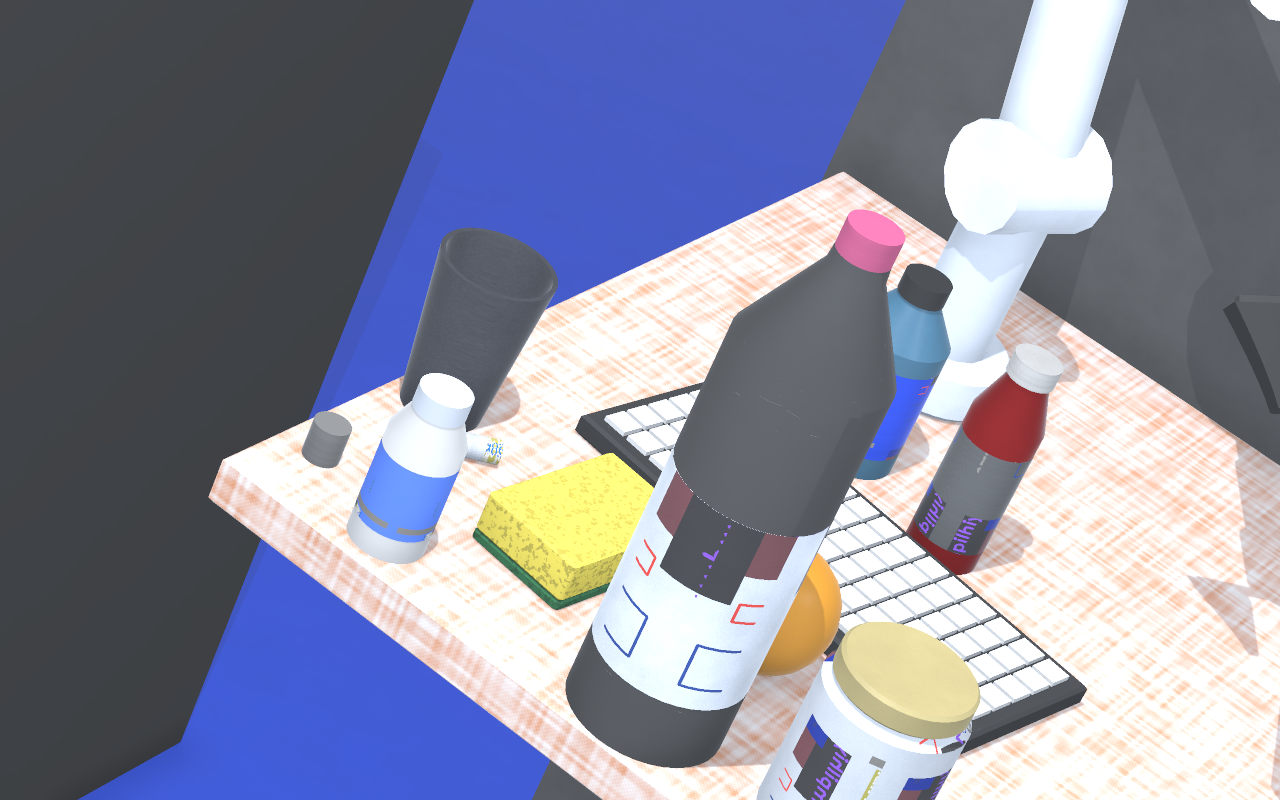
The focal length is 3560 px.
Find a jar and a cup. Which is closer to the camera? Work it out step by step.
Jar: pixel (877, 720), depth ≈ 175.0 cm
Cup: pixel (478, 313), depth ≈ 195.5 cm
Compare the depths: 175.0 < 195.5
Closer: jar
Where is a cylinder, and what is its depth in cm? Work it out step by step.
Location: (326, 439)
Opposite edges: (316, 465), (336, 414)
Size in pixels = √((336 − 316)² + (465 − 414)²) = 55 px
Physical size ≈ 3.0 cm
Distance from the camera = focal length × physical size / size in pixels = 3560 × 3.0 / 55 = 194.2 cm
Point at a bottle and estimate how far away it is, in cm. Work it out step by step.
Location: (742, 506)
Opposite edges: (674, 446), (831, 524)
Size in pixels = √((831 − 674)² + (524 − 446)²) = 175 px
Physical size ≈ 8.7 cm
Distance from the camera = focal length × physical size / size in pixels = 3560 × 8.7 / 175 = 177.0 cm
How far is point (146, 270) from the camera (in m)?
2.438
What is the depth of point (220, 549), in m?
2.815
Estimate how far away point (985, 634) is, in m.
2.010
